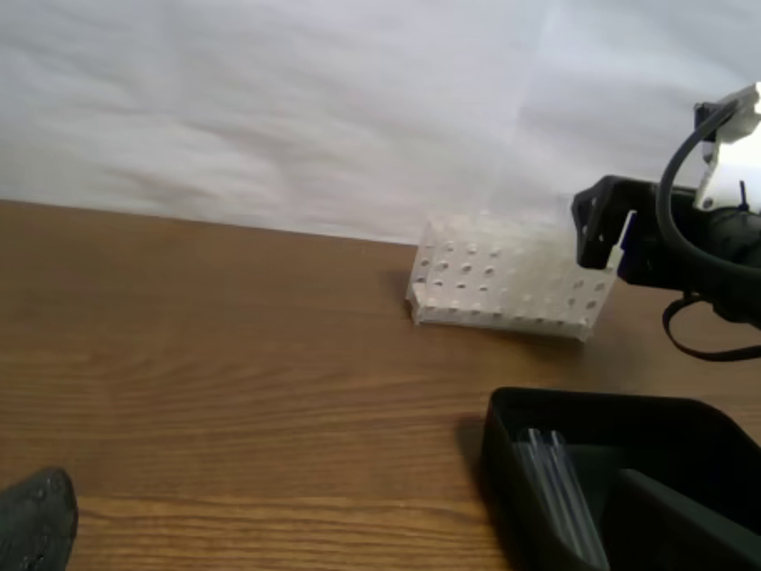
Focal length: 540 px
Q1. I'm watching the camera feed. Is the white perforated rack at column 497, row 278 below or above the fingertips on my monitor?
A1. above

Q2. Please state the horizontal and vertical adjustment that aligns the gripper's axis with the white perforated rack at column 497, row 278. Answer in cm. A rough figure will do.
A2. 12 cm right, then 13 cm down

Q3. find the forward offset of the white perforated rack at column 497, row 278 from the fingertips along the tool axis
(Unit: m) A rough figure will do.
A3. around 0.39 m

